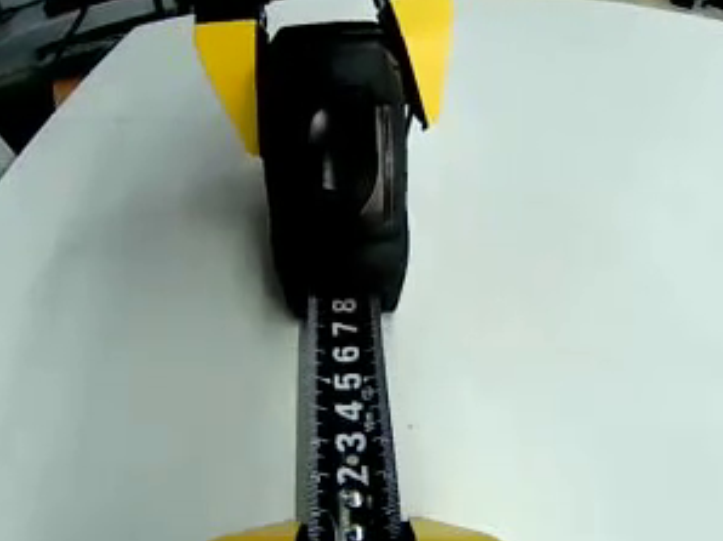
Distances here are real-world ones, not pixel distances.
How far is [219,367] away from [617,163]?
218 mm

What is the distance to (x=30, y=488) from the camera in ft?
0.429

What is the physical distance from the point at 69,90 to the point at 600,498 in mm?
1099

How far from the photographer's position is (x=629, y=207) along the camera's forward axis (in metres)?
0.219

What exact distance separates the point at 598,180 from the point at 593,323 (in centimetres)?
9.5

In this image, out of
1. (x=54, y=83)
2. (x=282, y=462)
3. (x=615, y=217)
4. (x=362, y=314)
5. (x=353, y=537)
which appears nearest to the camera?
(x=353, y=537)

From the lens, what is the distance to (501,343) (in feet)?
0.553

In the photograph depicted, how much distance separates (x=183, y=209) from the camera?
0.230 meters

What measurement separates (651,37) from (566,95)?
0.707 feet

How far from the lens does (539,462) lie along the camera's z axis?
0.449ft

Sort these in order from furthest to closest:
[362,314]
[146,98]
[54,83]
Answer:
[54,83] > [146,98] > [362,314]

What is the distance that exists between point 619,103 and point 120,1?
980 mm

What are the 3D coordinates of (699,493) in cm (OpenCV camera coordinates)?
(10.4, 6.7, 12.2)

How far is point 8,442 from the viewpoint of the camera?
143 millimetres

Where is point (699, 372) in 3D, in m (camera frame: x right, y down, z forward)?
(0.121, 0.035, 0.153)

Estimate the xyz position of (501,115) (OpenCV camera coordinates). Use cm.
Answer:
(8.1, -9.0, 28.1)

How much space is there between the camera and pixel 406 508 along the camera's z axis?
0.426 ft

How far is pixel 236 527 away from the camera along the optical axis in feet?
0.414

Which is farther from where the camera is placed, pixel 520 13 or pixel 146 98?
pixel 520 13

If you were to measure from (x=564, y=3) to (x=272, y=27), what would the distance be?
12.19 inches

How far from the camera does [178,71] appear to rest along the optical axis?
0.361m

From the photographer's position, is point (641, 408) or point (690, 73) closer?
point (641, 408)

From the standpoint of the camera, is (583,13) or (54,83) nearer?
(583,13)
